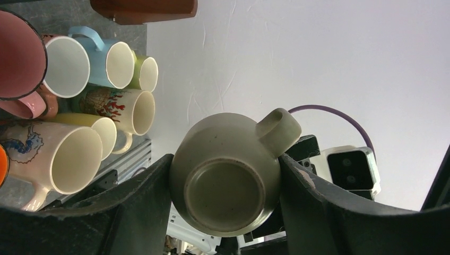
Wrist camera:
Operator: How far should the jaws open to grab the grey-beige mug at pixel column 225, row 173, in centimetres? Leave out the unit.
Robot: 5.5
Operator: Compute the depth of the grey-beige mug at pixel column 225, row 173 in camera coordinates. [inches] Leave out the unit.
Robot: 4.2
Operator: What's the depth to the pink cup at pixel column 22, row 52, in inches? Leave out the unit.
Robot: 9.3
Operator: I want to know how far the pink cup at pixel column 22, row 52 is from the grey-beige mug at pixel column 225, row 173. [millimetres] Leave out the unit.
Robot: 267
